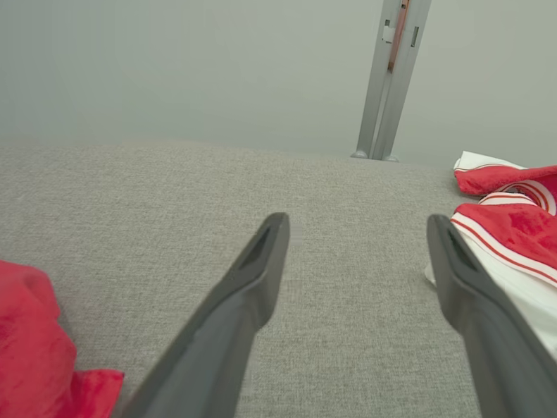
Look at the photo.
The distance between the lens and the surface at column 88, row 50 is 66 cm.
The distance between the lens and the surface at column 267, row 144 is 75 cm.
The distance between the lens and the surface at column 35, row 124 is 74 cm.
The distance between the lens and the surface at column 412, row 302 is 22 cm.
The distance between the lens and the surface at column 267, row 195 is 33 cm.
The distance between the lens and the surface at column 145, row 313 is 22 cm.
